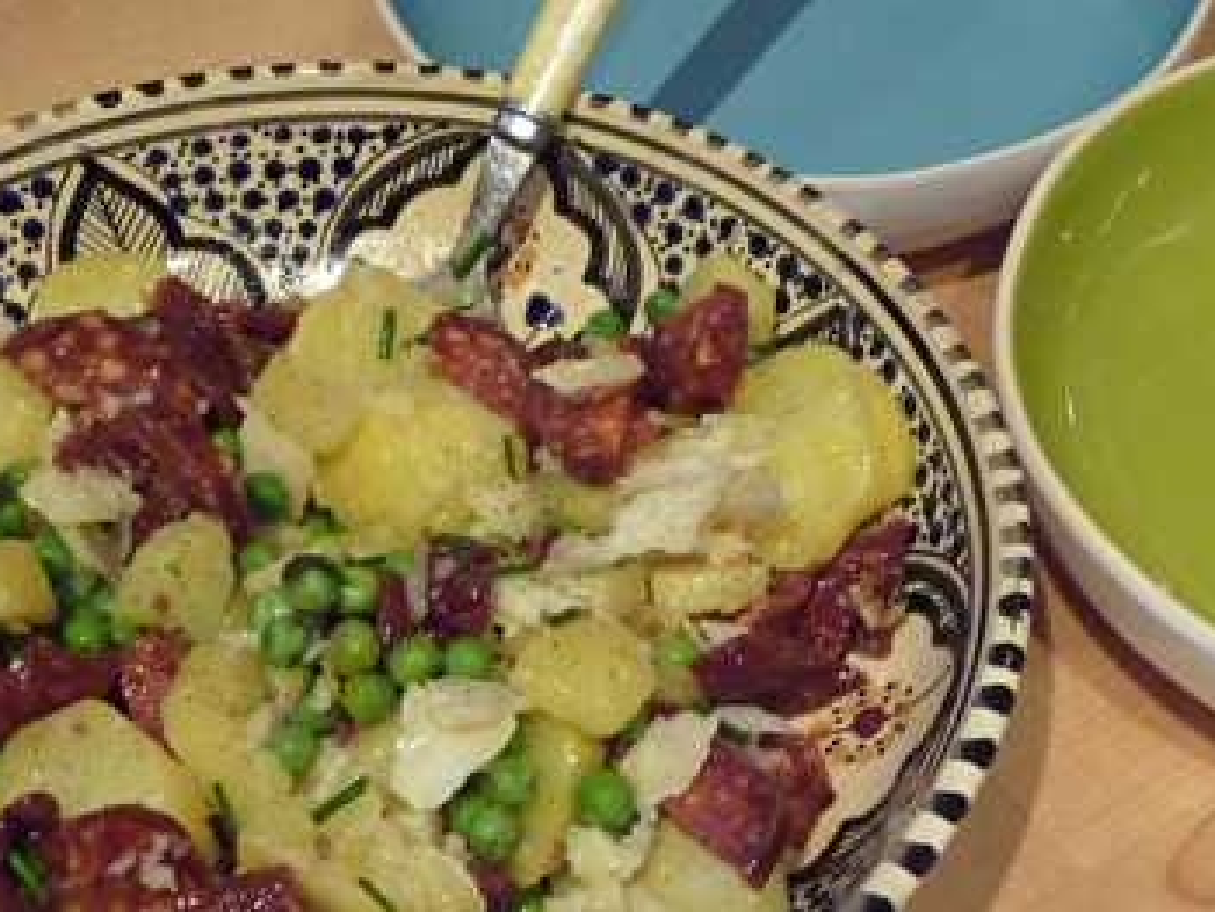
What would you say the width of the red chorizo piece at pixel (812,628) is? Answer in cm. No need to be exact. Approx. 2cm.
